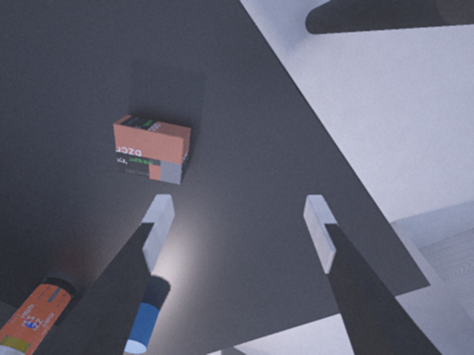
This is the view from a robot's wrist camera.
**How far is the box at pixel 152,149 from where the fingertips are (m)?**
Around 0.169 m to the box at pixel 152,149.

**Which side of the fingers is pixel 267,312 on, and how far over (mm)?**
For pixel 267,312: 59 mm to the right.

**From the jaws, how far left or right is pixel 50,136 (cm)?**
Close to 23.2 cm to the left.

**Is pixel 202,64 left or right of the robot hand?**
Going by the photo, left.

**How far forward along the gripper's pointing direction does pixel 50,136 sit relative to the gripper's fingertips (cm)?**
Estimated 17.6 cm.

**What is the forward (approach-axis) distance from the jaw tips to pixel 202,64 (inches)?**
That'd be 6.4 in.

